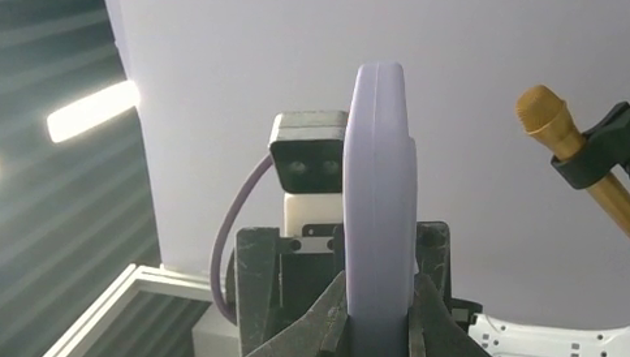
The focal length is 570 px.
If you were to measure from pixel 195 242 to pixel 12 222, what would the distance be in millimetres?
1709

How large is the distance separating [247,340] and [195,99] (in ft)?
2.155

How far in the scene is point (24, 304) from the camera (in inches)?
98.88

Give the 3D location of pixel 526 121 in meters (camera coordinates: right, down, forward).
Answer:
(0.213, -0.058, 0.547)

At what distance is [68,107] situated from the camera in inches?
99.20

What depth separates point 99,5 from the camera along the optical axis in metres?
2.732

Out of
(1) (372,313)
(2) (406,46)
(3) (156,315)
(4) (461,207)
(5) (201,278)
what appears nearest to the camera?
(1) (372,313)

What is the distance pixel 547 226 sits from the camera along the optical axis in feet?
2.573

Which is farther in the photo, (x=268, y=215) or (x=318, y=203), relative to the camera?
(x=268, y=215)

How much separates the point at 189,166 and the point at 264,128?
0.158 m

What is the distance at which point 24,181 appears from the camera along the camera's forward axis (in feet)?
8.042

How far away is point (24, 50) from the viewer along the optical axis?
7.845 feet

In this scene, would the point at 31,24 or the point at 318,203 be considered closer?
the point at 318,203

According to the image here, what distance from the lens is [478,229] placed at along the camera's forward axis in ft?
2.699

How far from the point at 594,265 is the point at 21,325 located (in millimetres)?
2410

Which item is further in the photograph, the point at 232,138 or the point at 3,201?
the point at 3,201

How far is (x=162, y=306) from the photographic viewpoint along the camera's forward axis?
3.508 metres

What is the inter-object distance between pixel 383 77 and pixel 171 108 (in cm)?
83.0

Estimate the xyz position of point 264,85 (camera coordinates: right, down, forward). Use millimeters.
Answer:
(-67, -131, 831)

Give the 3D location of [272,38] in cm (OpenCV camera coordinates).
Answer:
(-5.4, -18.8, 79.5)

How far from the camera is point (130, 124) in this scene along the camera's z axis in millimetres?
3007

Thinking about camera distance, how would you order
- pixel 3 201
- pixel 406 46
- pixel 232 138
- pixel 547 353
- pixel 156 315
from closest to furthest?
1. pixel 547 353
2. pixel 406 46
3. pixel 232 138
4. pixel 3 201
5. pixel 156 315

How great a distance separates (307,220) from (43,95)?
245.4 centimetres
